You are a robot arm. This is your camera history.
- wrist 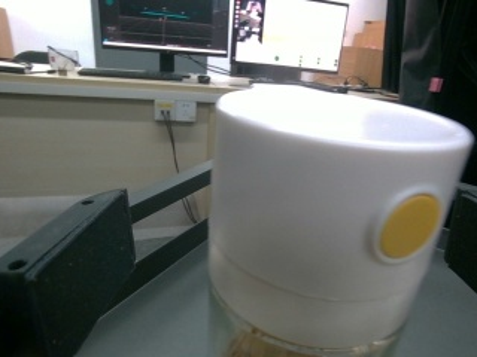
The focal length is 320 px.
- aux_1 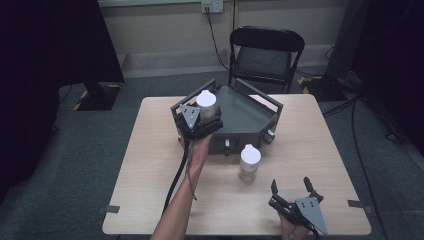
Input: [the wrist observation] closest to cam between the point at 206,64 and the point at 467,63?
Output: The point at 467,63, by the look of it.
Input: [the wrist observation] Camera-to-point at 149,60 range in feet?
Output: Approximately 6.7 ft.
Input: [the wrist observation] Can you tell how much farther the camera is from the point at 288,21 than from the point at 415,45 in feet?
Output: Just about 1.2 ft.
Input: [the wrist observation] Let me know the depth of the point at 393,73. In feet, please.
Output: The point at 393,73 sits about 5.4 ft away.
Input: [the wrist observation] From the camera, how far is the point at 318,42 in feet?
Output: Close to 5.5 ft.
